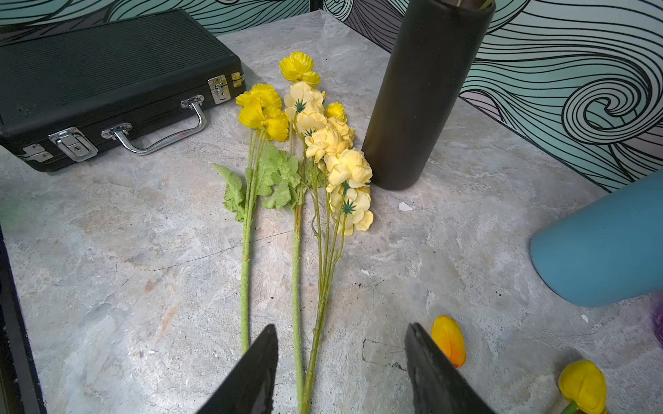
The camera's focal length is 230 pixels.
Which side should the black vase @ x=443, y=30 be moved toward, right or left in this photo, to come in line with the gripper?
Left
Which direction should the gripper move sideways to line up with the black case @ x=93, y=78?
Left
Which side of the gripper jaws is the shiny metal handle @ x=116, y=132 on in the image, right or left?
Left
